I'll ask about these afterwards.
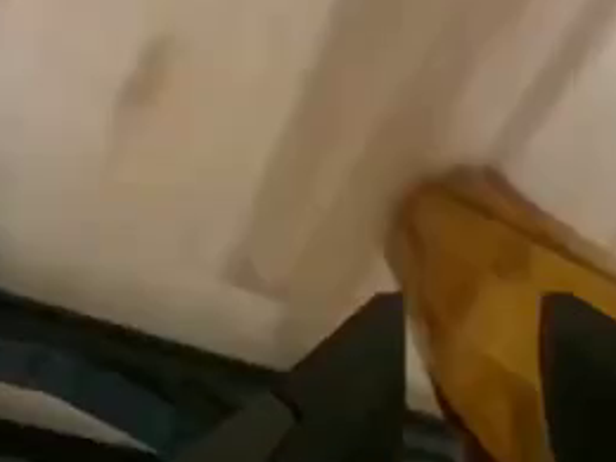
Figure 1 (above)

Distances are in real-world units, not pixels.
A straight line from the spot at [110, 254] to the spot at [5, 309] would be 1.5 in long.
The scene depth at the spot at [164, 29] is 10.0 in.
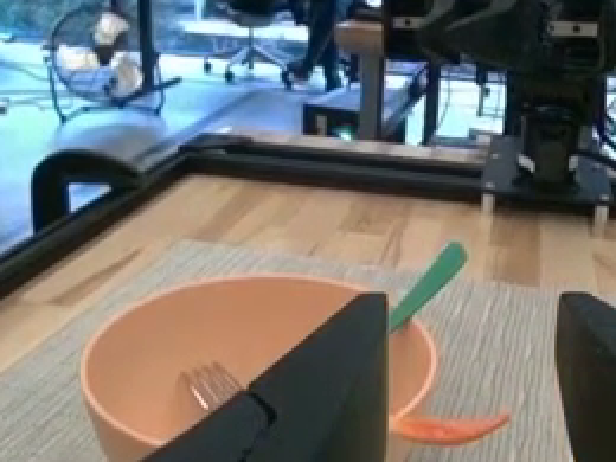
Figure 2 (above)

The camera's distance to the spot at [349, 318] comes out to 3.8 in.
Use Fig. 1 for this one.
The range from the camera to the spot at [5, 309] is 11.1 in.
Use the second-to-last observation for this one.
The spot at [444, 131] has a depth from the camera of 11.5 in.
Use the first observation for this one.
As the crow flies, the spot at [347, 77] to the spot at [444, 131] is 1.8 in.
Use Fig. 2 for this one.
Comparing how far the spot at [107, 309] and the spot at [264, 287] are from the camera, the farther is the spot at [107, 309].
